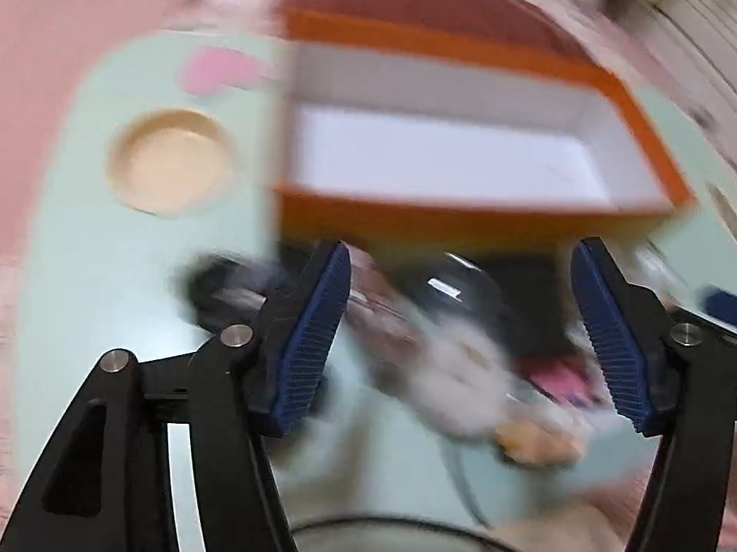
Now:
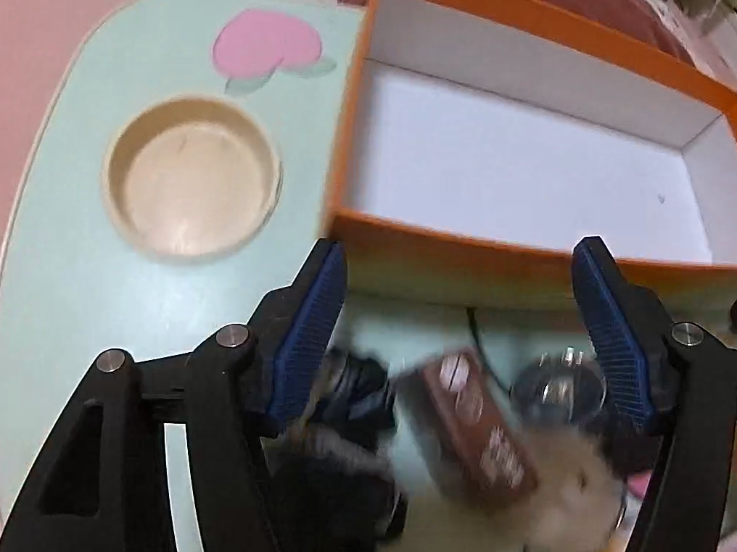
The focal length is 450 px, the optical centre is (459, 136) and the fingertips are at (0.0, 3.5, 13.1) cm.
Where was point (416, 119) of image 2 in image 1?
[335, 133]
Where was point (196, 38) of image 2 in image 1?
[165, 71]
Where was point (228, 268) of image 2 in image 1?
[202, 220]
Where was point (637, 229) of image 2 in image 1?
[537, 188]
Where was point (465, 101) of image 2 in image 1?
[377, 119]
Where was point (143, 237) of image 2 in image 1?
[140, 204]
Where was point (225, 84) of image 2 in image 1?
[191, 99]
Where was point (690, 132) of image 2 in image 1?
[575, 114]
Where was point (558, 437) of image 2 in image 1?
[458, 330]
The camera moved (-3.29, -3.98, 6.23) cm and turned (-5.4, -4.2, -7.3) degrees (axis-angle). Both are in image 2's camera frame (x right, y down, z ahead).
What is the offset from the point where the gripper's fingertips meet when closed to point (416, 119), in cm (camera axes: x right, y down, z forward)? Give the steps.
Match in image 1: (335, 133)
Lens distortion: small
Corrected for the turn = (335, 133) rotated by (5.4, 4.2, 7.3) degrees = (373, 77)
Shift in x = 373 - 416 = -43 px
Pixels from centre = 373 - 459 = -86 px
Depth = (focal length × move right - pixels from centre × move ahead) / shift = (450 × (-3.29) - (-86) × 6.23) / (-43) = (-1480.5 - (-535.78)) / (-43) = -944.72 / (-43) = 22.0 cm
Right of the camera = (x - centre x) × depth / focal length = (416 - 459) × 22.0 / 450 = -2.1 cm
Down from the camera = (y - centre y) × depth / focal length = (119 - 136) × 22.0 / 450 = -0.8 cm
From the fingertips = (right, down, depth) - fingertips = (-2.1, -0.8, 22.0) - (0.0, 3.5, 13.1) = (-2.1, -4.3, 8.9) cm
Between the fingers? no
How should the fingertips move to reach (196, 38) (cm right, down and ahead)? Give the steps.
Match in image 1: (165, 71)
Lens distortion: too large to triangulate
Estimated depth ≈ 18.2 cm
Right of the camera ≈ -12.4 cm
Down from the camera ≈ -4.6 cm
From the fingertips = (right, down, depth) - fingertips = (-12.4, -4.6, 18.2) - (0.0, 3.5, 13.1) = (-12.4, -8.1, 5.1) cm
Between the fingers? no
